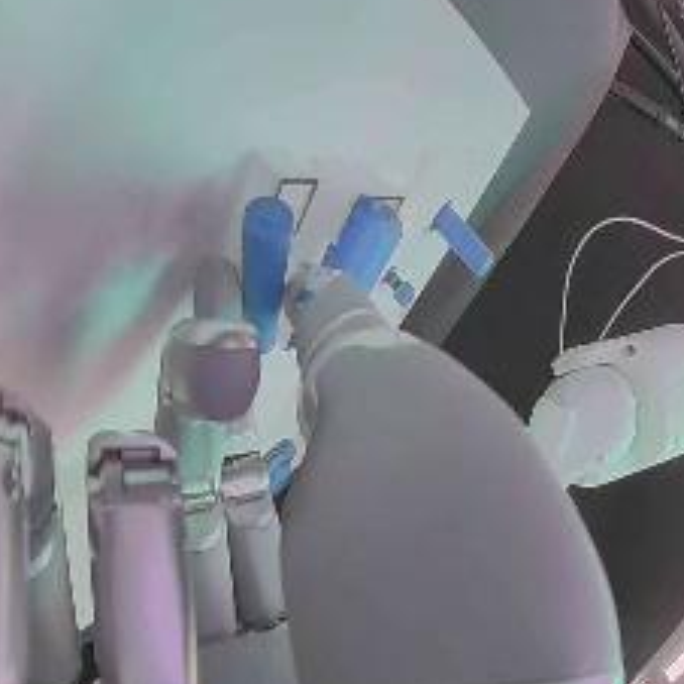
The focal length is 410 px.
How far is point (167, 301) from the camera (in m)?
0.13
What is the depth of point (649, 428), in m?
0.29
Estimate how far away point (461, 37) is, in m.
0.15
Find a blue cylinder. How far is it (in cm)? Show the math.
Location: (370, 234)
Opposite edges: (343, 228), (391, 255)
Span in the image = √((391 - 343)² + (255 - 228)²) = 55 px
Physical span ≈ 2.1 cm
Distance = focal length · physical span / span in the image = 410 · 2.1 / 55 = 15.7 cm
